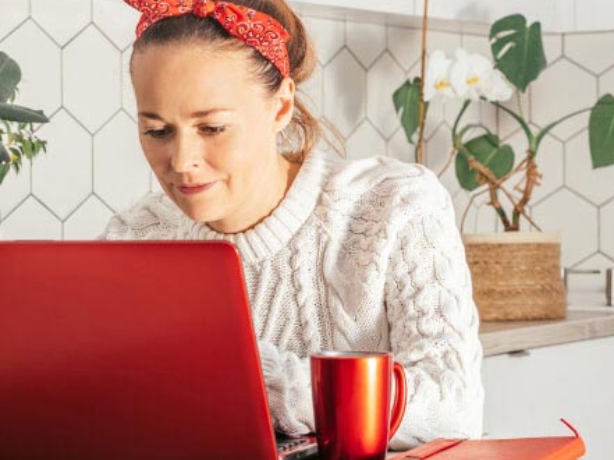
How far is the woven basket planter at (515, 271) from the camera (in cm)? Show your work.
Endpoints: (470, 276), (563, 276)
Real span ≈ 18.0 cm
Span in the image = 563 - 470 = 93 px
Focal length ≈ 1240 px
Depth = focal length · real span / span in the image = 1240 · 18.0 / 93 = 240.0 cm
